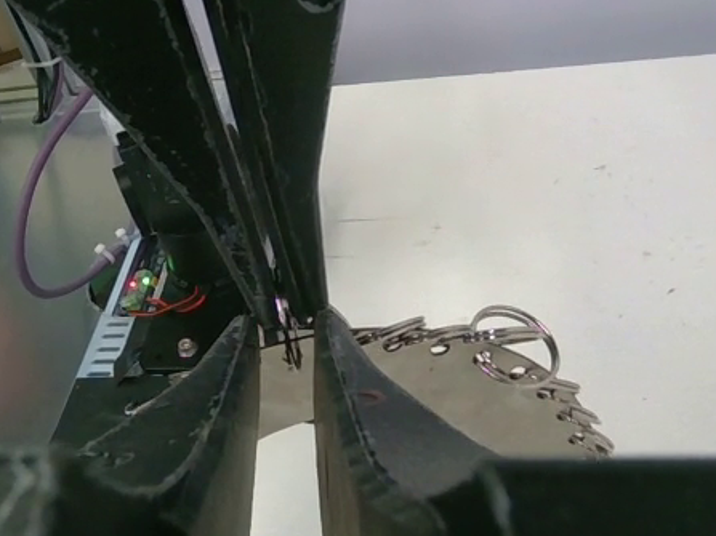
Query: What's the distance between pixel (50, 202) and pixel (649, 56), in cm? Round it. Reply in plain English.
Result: In the real scene, pixel (50, 202) and pixel (649, 56) are separated by 61 cm, point to point.
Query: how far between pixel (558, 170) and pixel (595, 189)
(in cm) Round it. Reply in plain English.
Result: The actual distance between pixel (558, 170) and pixel (595, 189) is close to 3 cm.
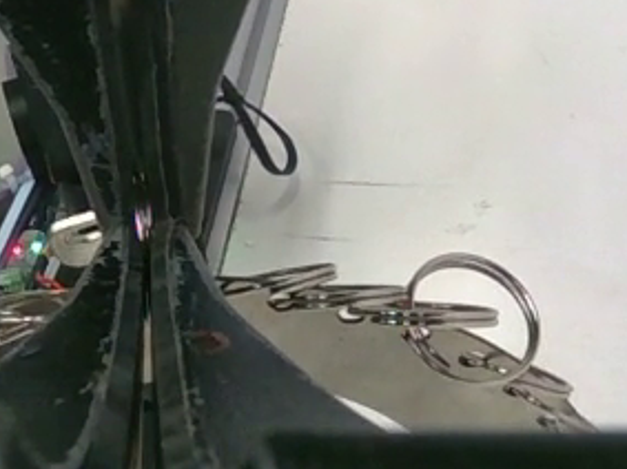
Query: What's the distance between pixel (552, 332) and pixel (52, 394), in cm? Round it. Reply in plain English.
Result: In the real scene, pixel (552, 332) and pixel (52, 394) are separated by 38 cm, point to point.
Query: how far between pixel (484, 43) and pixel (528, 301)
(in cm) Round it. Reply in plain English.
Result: The actual distance between pixel (484, 43) and pixel (528, 301) is close to 20 cm.
